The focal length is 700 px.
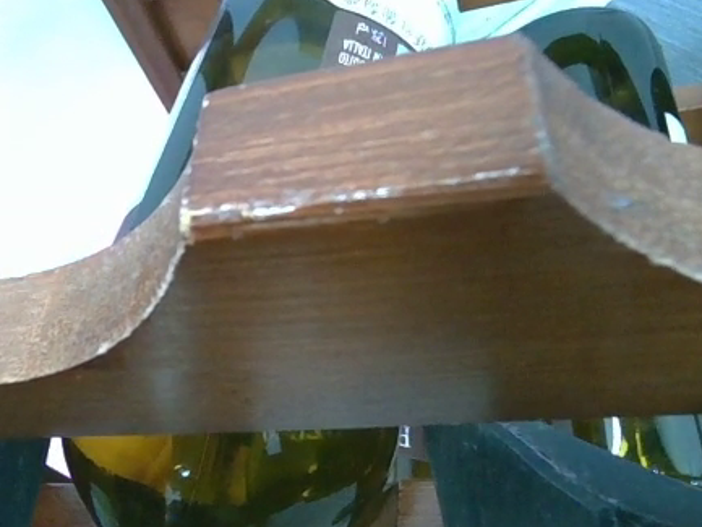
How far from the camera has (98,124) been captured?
0.366m

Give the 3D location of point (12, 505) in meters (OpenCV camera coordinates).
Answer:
(-0.060, 0.043, 0.116)

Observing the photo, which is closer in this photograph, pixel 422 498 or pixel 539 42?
pixel 422 498

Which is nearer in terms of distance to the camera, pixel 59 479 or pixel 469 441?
pixel 469 441

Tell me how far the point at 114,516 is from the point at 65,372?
49 mm

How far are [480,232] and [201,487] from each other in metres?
0.075

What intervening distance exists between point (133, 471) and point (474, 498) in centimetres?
5.7

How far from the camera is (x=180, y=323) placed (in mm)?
59

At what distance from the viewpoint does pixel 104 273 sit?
6.9 cm

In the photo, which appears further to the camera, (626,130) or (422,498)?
(422,498)

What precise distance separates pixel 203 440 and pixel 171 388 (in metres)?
0.041

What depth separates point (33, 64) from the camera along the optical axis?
32.5cm

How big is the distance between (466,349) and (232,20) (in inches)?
5.27

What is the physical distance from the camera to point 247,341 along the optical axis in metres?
0.061

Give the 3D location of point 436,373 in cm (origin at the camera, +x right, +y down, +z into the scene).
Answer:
(0.8, 1.0, 6.5)

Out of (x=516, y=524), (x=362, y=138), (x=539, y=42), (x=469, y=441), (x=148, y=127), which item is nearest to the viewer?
(x=362, y=138)

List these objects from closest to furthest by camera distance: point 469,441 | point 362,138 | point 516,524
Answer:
point 362,138 < point 516,524 < point 469,441

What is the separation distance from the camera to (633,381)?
0.214 ft

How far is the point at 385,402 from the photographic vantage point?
71 mm

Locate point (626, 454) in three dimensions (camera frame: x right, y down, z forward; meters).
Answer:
(0.083, 0.059, 0.226)

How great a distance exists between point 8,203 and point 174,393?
0.332 m

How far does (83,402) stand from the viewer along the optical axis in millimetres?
74

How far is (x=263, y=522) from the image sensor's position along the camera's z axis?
10.9cm
